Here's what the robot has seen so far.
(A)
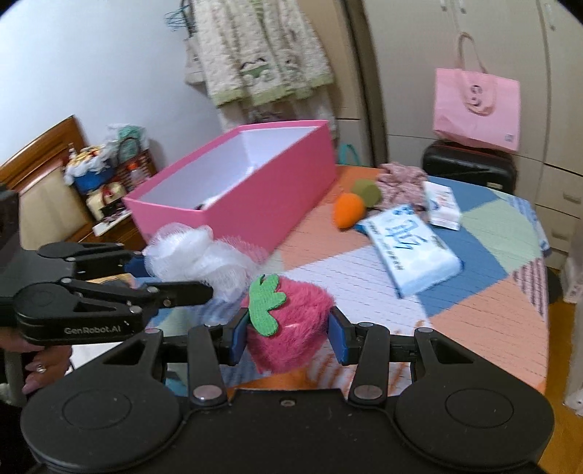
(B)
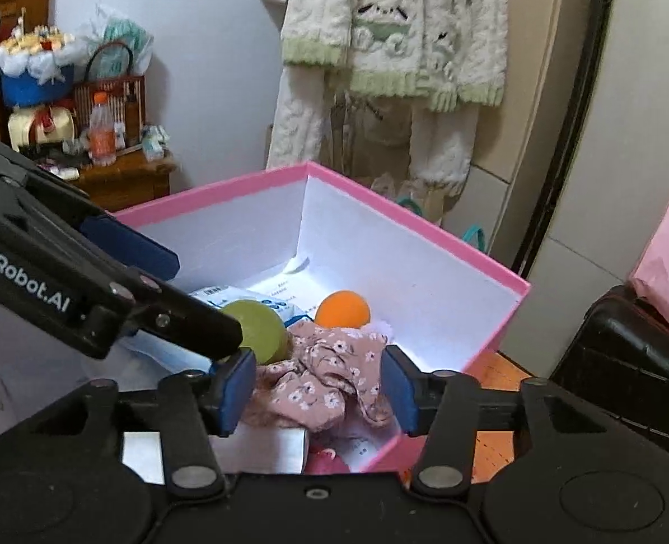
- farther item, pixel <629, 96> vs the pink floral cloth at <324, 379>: pixel <629, 96>
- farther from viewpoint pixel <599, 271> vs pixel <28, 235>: pixel <599, 271>
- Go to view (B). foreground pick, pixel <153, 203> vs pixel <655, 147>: pixel <153, 203>
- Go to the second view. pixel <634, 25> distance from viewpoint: 58 cm
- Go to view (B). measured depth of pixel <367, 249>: 33 cm
